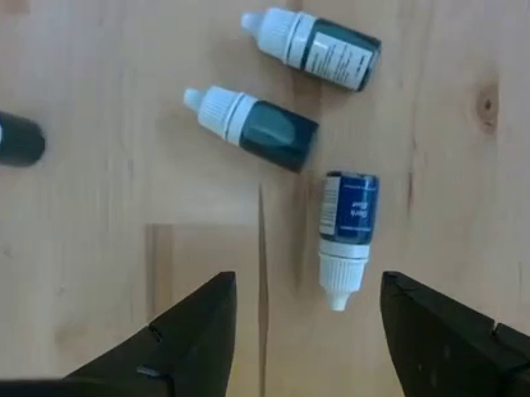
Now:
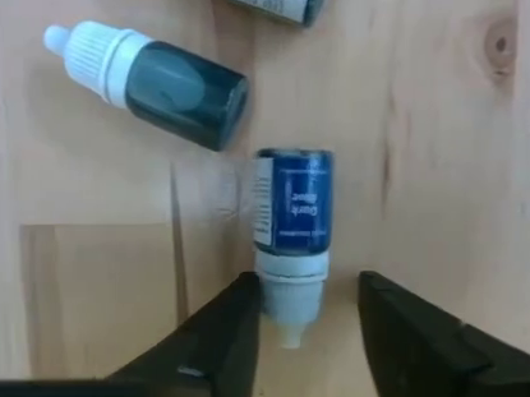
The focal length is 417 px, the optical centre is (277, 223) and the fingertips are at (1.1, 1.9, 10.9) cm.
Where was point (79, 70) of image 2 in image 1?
[209, 119]
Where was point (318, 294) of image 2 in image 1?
[361, 272]
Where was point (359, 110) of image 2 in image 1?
[392, 147]
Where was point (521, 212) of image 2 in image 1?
[504, 221]
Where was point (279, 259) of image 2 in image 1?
[337, 245]
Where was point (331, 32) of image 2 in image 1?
[373, 94]
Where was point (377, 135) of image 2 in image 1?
[404, 165]
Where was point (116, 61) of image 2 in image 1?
[237, 114]
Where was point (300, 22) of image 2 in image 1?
[356, 89]
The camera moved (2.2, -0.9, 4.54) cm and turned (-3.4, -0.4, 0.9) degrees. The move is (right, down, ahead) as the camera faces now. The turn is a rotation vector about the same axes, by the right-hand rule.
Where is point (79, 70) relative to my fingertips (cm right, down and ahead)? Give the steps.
Match in image 1: (209, 119)
Lens distortion: small
With the camera's turn undone = (209, 119) rotated by (3.4, 0.4, -0.9) degrees = (209, 94)
Disparity in x = 209 - 79 = 130 px
Pixels from centre = 209 - 277 = -68 px
Depth = (focal length * move right - pixels from centre * move ahead) / disparity = (417 * 2.2 - (-68) * 4.54) / 130 = (917.4 - (-308.72)) / 130 = 1226.12 / 130 = 9.4 cm
Right of the camera = (x - centre x) * depth / focal length = (79 - 277) * 9.4 / 417 = -4.5 cm
Down from the camera = (y - centre y) * depth / focal length = (70 - 223) * 9.4 / 417 = -3.4 cm
From the fingertips = (right, down, depth) - fingertips = (-4.5, -3.4, 9.4) - (1.1, 1.9, 10.9) = (-5.6, -5.3, -1.5) cm
Between the fingers? no
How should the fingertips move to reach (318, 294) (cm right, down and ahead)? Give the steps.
Match in image 1: (361, 272)
Lens distortion: small
With the camera's turn undone = (361, 272) rotated by (3.4, 0.4, -0.9) degrees = (364, 246)
Disparity in y = 246 - 294 = -48 px
Pixels from centre = 246 - 223 = 23 px
Depth = (focal length * move down - pixels from centre * move ahead) / disparity = (417 * (-0.9) - 23 * 4.54) / (-48) = (-375.3 - 104.42) / (-48) = -479.72 / (-48) = 10.0 cm
Right of the camera = (x - centre x) * depth / focal length = (318 - 277) * 10.0 / 417 = 1.0 cm
Down from the camera = (y - centre y) * depth / focal length = (294 - 223) * 10.0 / 417 = 1.7 cm
From the fingertips = (right, down, depth) - fingertips = (1.0, 1.7, 10.0) - (1.1, 1.9, 10.9) = (-0.1, -0.2, -0.9) cm
Between the fingers? yes
